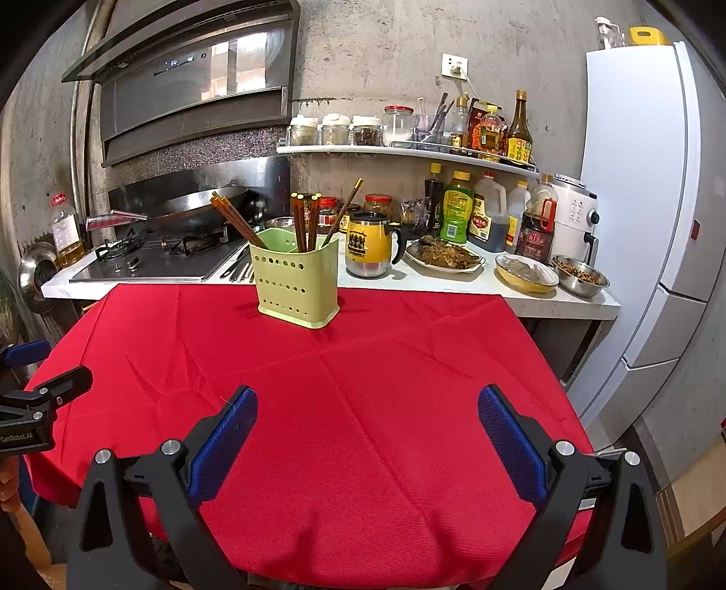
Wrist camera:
Does the white marble counter seen at (436, 284) appear deeper in the image than point (440, 502)? Yes.
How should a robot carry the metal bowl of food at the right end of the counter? Keep it level to avoid spilling.
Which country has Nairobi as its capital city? Kenya
Estimate the camera's range to point (396, 345). Around 0.427 m.
How much distance separates the camera from the gas hob seen at (154, 263)? Around 0.644 m.
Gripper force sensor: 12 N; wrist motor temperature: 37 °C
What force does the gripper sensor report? 12 N
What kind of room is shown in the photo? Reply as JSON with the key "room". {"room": "kitchen"}
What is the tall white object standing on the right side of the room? It is a refrigerator.
